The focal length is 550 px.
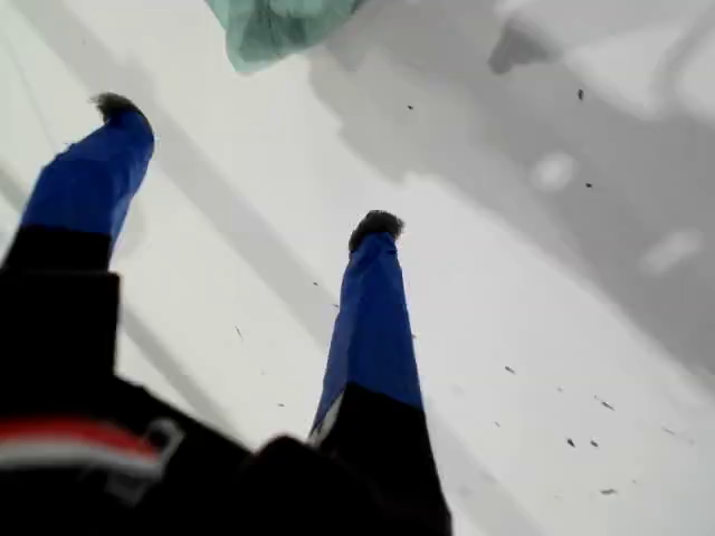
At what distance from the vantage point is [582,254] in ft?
0.570

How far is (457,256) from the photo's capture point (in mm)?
200

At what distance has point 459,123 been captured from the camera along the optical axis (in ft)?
0.565

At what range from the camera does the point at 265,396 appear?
33.6 cm

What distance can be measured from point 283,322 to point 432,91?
15.2 centimetres

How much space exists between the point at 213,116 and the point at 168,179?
0.052m

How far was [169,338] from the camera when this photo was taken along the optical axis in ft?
1.156

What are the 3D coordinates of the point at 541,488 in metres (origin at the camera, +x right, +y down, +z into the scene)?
(0.081, 0.096, 0.240)

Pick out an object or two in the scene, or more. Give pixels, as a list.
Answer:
- tshirt (274,28)

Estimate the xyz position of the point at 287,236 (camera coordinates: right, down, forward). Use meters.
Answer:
(-0.030, -0.014, 0.244)

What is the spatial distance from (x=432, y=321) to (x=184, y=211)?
0.132m

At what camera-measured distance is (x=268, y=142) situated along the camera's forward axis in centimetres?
21.8

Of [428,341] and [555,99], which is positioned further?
[428,341]

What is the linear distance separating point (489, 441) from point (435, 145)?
0.447 ft

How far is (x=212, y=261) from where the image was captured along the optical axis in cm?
28.2

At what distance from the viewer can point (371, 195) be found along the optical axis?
207mm

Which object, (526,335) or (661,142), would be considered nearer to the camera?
(661,142)
